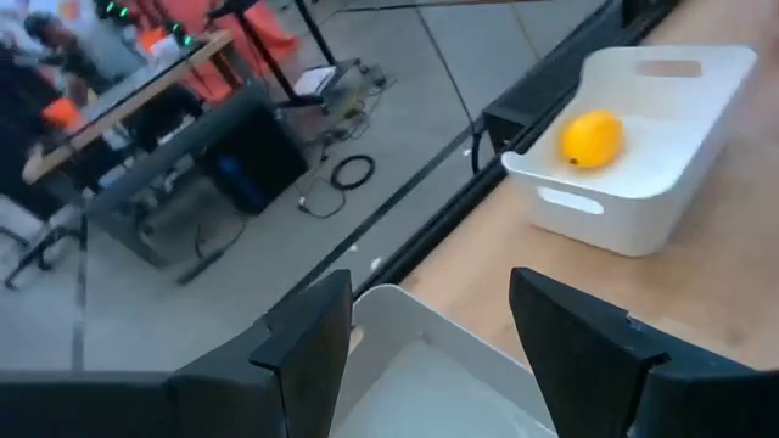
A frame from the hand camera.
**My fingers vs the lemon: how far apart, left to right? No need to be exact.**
right: 0.18 m

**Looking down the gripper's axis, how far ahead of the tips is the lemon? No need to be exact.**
around 0.29 m

